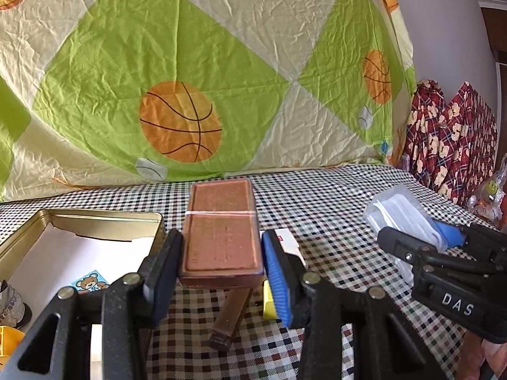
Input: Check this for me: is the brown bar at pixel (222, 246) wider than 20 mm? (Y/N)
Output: Y
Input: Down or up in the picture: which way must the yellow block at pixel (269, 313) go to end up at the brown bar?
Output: up
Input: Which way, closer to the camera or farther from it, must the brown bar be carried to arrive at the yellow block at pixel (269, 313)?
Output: farther
